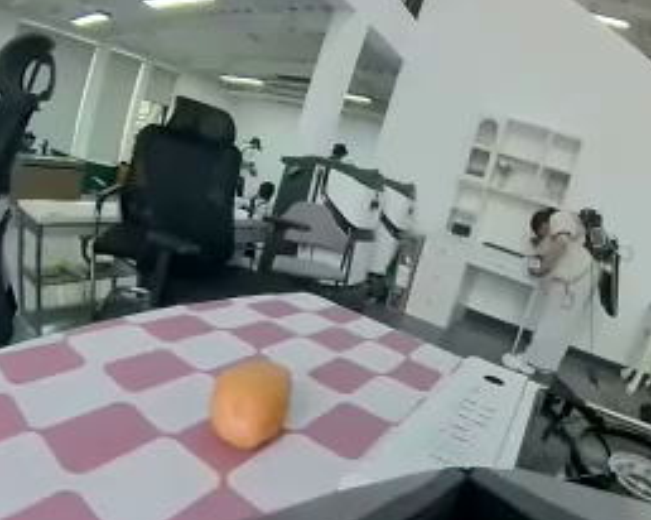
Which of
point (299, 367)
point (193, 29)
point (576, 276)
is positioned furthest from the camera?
point (193, 29)

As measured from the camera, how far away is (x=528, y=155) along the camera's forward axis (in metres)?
2.907

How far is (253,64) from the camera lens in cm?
560.9

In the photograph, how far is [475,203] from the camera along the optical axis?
126.61 inches

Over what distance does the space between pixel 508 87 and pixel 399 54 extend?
3.827 feet

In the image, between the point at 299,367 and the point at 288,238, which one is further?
the point at 288,238

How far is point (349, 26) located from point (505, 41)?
1.433 metres

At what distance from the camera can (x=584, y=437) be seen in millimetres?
244

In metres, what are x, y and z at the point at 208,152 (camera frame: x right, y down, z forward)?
(-0.527, -0.466, 1.739)

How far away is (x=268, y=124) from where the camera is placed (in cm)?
615.0

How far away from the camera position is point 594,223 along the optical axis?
2.214m

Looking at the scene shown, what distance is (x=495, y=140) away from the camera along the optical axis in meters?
3.036

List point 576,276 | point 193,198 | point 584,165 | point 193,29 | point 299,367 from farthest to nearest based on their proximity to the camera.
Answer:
point 193,29 > point 584,165 > point 576,276 > point 193,198 > point 299,367

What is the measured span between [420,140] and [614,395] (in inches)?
112.18

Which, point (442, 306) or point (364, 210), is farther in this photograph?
point (442, 306)

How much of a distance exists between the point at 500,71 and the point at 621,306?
2.436 metres

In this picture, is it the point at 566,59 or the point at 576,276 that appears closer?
the point at 576,276

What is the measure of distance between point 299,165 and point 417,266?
1.224 metres

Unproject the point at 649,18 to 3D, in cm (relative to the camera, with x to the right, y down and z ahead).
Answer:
(562.9, -490.2, 479.9)

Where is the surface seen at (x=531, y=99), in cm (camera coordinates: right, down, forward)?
(171.5, -148.3, 290.1)

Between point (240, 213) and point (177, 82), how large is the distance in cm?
497.9

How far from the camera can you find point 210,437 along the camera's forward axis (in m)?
0.326

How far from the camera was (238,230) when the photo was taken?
287.6cm
